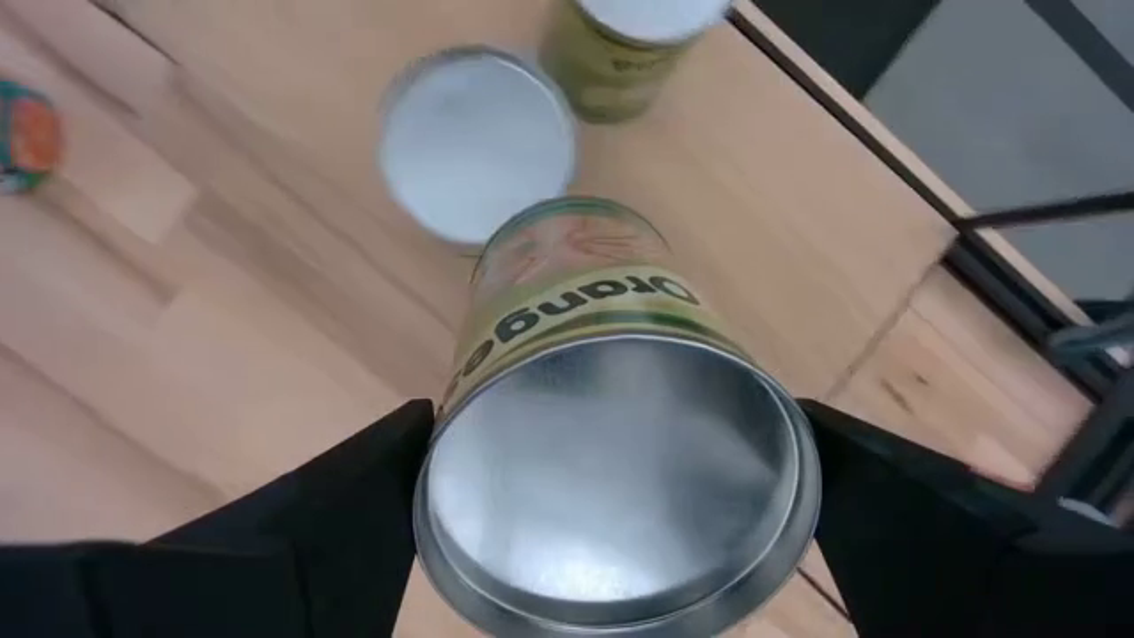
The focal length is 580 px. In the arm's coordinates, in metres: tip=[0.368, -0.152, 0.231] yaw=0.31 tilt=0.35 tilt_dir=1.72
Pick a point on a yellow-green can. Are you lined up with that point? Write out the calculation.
Yellow-green can: pixel (610, 426)
Spot straight below the gripper: (619, 423)
Error right in the picture ≈ -0.004 m
Error up in the picture ≈ 0.002 m
Picture right, in the arm's axes = (cos(yaw), sin(yaw)) = (cos(0.31), sin(0.31)) = (0.952, 0.305)
Picture up, in the arm's axes = (-sin(yaw), cos(yaw)) = (-0.305, 0.952)
Move = error right * picture right + error up * picture up = -0.004 * (0.952, 0.305) + 0.002 * (-0.305, 0.952) = (-0.004, 0.001) m
Goal = tip + move = (0.368, -0.152) + (-0.004, 0.001) = (0.364, -0.151) m
Distance to move = sqrt((-0.004)^2 + 0.001^2) = 0.004 m
Lined up (within 0.02 m)? 0.004 < 0.02, so yes
